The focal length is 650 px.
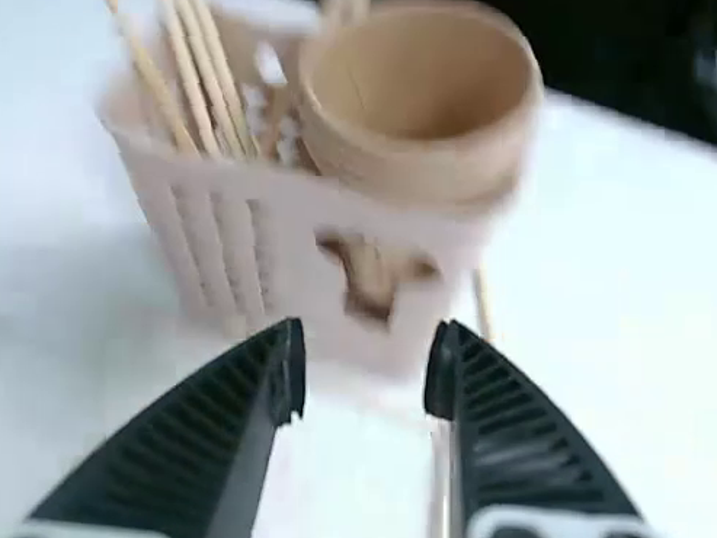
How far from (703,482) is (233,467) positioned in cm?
29.6

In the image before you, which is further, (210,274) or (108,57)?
(108,57)

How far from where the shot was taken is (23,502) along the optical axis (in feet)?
0.993

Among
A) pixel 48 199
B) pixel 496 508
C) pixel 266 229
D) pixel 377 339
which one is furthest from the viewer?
pixel 48 199

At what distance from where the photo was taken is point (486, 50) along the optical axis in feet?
0.728

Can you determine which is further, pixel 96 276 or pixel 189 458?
pixel 96 276

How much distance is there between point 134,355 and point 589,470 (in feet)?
0.941

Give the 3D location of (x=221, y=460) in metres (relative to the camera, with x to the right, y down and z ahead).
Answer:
(-0.019, 0.027, 0.094)

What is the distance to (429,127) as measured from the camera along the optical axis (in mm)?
251

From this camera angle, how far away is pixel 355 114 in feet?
0.781

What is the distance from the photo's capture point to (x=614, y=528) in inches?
3.16

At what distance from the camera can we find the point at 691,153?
414 millimetres

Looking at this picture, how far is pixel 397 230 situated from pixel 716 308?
23.4cm

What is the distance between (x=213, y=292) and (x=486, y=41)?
0.536 feet

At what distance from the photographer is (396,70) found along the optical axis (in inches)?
9.21

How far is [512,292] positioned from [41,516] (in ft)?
1.011

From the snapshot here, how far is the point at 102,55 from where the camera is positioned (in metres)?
0.441

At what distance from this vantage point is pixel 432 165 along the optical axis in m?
0.188

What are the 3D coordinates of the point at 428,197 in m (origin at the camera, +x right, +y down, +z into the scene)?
(0.021, -0.022, 0.200)

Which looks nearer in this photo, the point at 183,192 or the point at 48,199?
the point at 183,192

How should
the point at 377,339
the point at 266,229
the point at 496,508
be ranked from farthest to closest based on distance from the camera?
the point at 377,339
the point at 266,229
the point at 496,508

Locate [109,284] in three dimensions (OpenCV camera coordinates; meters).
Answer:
(-0.135, 0.008, 0.357)

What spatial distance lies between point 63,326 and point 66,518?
29.0 cm
